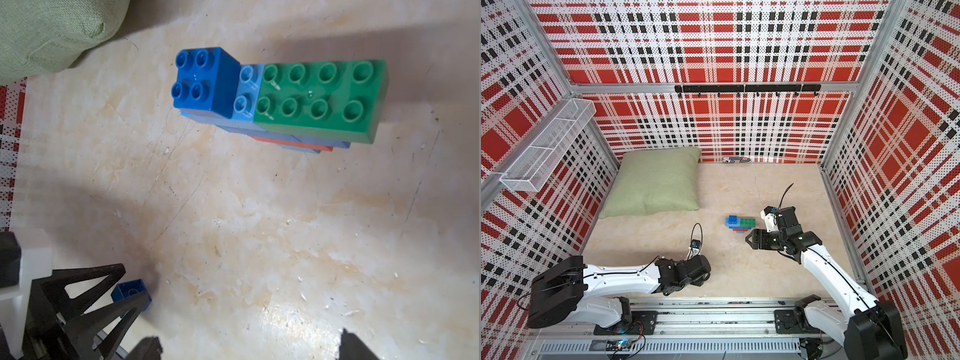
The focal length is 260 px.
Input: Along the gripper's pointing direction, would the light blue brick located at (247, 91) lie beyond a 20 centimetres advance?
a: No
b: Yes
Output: a
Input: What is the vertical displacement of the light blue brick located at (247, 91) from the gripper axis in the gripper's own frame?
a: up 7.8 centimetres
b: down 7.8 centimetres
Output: a
